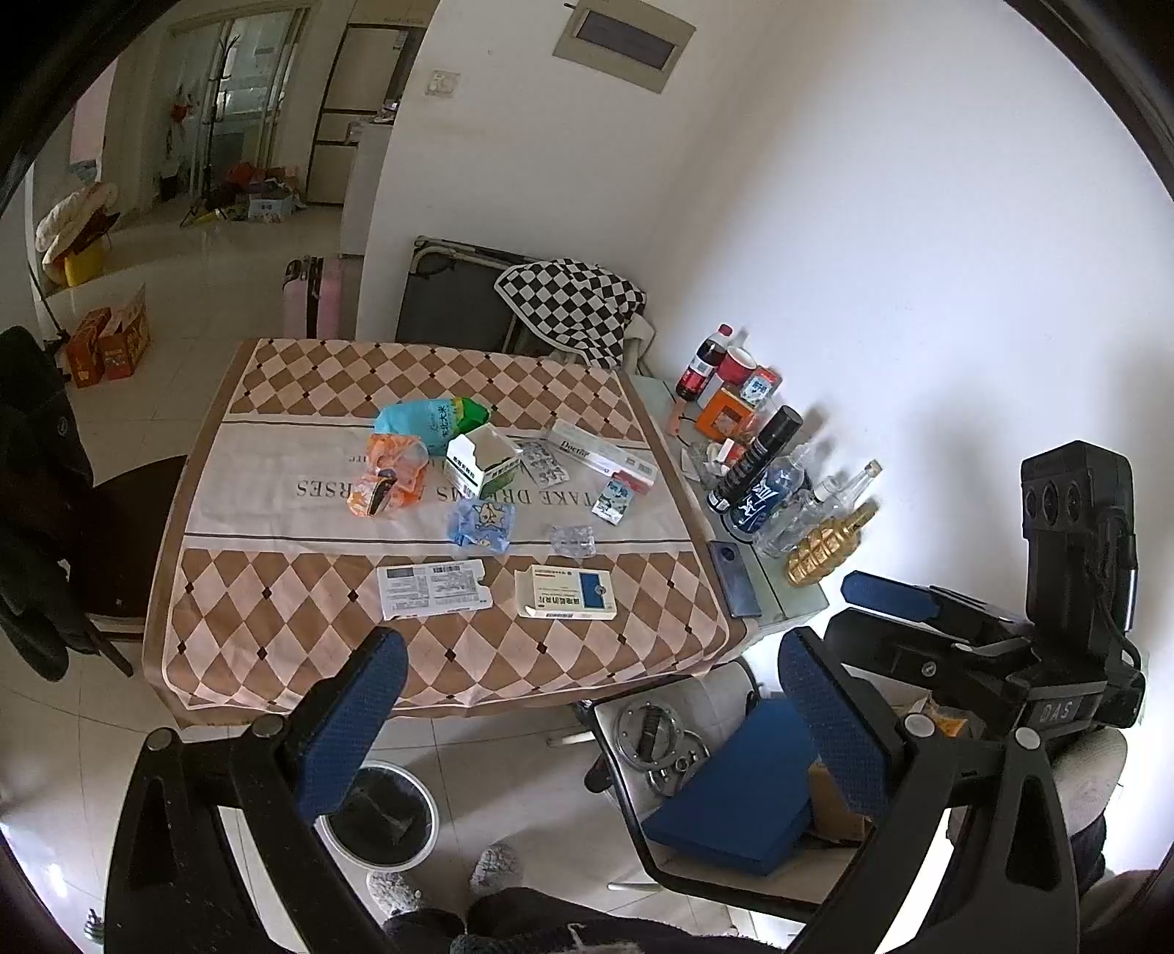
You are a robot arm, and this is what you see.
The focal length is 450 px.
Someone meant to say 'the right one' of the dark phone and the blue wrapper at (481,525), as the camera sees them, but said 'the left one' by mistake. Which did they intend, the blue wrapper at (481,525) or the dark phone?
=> the dark phone
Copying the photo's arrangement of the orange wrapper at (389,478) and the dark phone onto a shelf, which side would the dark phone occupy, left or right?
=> right
